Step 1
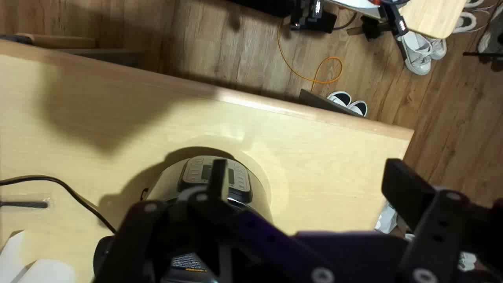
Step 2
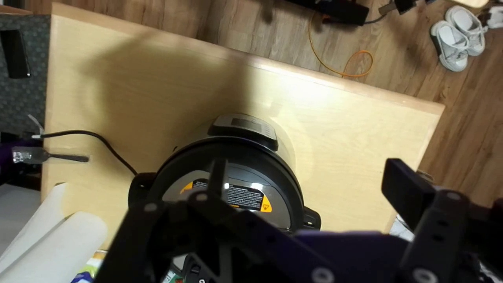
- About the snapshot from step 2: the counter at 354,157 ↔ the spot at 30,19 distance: 1053 mm.
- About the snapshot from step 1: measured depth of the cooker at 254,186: 519 mm.
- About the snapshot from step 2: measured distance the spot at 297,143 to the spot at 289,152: 28 mm.
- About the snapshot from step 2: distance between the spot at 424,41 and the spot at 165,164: 1429 mm.
